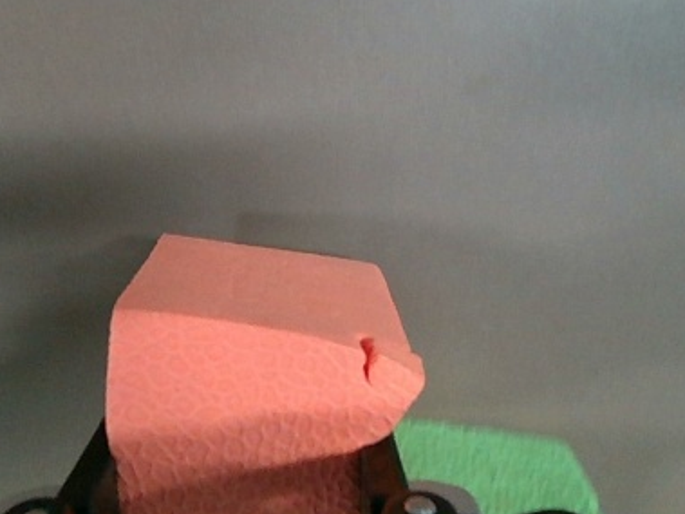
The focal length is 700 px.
- what depth is the green cube seen at (505,473) at
Answer in cm.
- That's 24.0 cm.
- Please determine how far apart the green cube seen at (505,473) and the orange cube seen at (244,433) are. Answer in cm.
- 13.4 cm
- Looking at this photo, what's the depth of pixel (228,297) (cm)?
- That's 13.9 cm.
- What distance separates pixel (656,431) from pixel (470,362) (cm)?
- Roughly 6.5 cm in a straight line.
- In this picture, how far from the camera is the orange cube seen at (244,433) (cm)?
- It's 13.2 cm away.
- What distance separates pixel (470,362) from the camera (cm)?
- I'd say 23.2 cm.
- depth check: pixel (165,371) beyond pixel (656,431)? (Y/N)
- N
